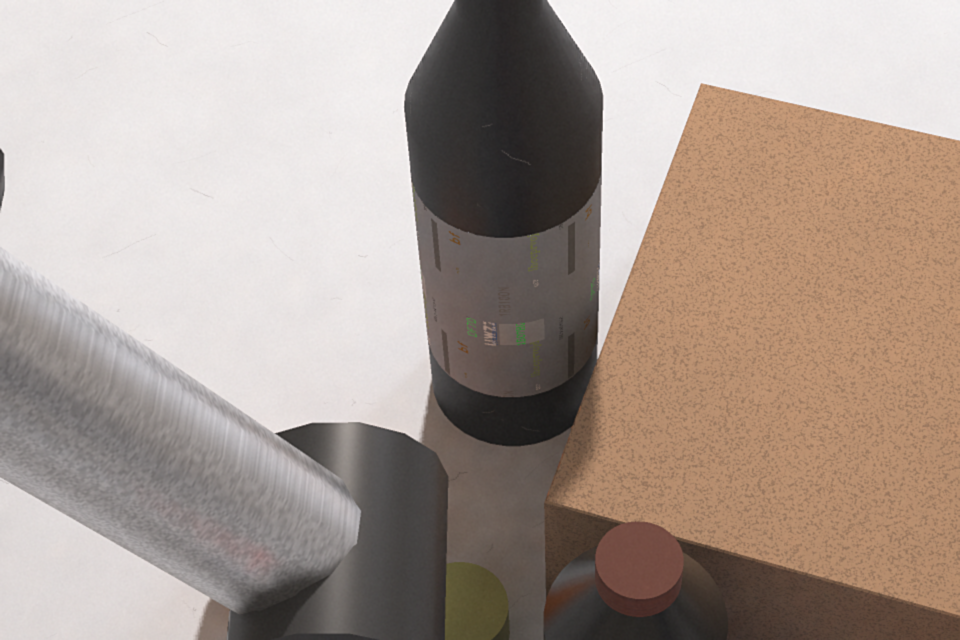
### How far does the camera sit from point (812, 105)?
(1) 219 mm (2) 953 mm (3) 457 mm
2

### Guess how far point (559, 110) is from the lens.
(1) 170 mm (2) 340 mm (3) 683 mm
3

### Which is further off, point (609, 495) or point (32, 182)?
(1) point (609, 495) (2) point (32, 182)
2

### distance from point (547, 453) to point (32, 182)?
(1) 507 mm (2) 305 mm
2

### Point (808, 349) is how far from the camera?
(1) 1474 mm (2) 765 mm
2

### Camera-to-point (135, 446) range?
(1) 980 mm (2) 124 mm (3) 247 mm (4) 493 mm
4

